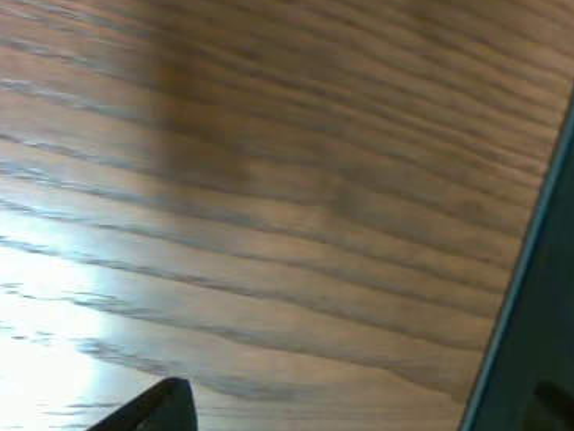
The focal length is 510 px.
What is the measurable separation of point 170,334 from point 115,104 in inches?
2.72

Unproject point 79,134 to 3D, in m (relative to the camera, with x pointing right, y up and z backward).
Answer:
(-0.053, 0.021, -0.141)

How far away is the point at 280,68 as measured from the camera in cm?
14.6

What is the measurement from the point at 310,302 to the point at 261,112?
6.3 cm

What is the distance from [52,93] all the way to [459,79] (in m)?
0.116

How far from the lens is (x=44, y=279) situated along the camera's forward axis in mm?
150

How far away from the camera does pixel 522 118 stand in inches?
6.54

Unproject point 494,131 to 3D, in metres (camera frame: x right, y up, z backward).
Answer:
(0.070, 0.028, -0.165)

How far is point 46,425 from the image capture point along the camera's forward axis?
0.530ft

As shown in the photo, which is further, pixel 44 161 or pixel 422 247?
pixel 422 247

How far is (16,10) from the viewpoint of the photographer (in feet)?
0.428

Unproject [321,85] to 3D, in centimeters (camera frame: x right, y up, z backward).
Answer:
(1.1, 3.8, -14.9)

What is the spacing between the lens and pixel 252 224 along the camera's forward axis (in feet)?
0.515

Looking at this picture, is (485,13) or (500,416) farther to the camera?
(500,416)

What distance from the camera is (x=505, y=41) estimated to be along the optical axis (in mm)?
157

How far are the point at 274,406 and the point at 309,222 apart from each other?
6.7cm

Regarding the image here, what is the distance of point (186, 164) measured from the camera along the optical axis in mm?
148

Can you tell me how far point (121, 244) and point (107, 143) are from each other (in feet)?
0.093

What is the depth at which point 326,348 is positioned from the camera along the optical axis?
6.88 inches

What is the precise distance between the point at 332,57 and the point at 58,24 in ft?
0.229
